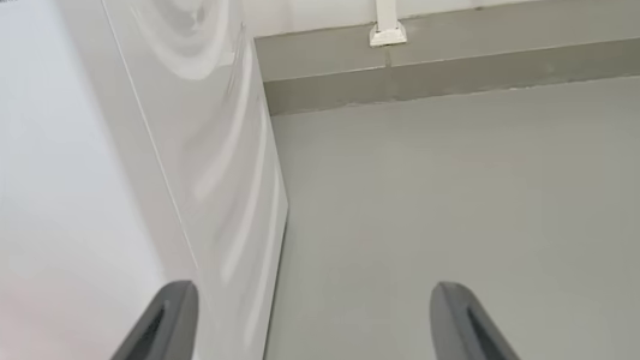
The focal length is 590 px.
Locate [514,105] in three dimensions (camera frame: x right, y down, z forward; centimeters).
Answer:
(34.3, -13.3, 106.7)

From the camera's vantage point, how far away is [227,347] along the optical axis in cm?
54.7

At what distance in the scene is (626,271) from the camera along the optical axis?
70.7cm

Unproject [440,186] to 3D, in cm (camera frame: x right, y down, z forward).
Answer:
(18.1, 1.0, 90.5)

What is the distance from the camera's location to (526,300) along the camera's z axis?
0.697 meters

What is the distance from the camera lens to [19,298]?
0.438 meters

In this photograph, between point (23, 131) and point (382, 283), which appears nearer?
point (23, 131)

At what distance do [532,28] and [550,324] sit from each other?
2.341 feet

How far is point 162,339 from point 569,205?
32.47 inches

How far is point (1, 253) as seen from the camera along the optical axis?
41.4cm

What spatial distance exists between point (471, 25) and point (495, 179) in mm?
465

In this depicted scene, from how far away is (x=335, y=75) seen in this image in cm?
113.2

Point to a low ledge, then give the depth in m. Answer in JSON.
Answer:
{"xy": [608, 36], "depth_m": 1.087}

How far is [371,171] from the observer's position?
96.9 cm

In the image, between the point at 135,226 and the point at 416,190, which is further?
the point at 416,190

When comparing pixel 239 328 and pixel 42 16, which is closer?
pixel 42 16

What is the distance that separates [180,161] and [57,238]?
0.111 metres

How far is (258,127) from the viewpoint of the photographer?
75.2 centimetres
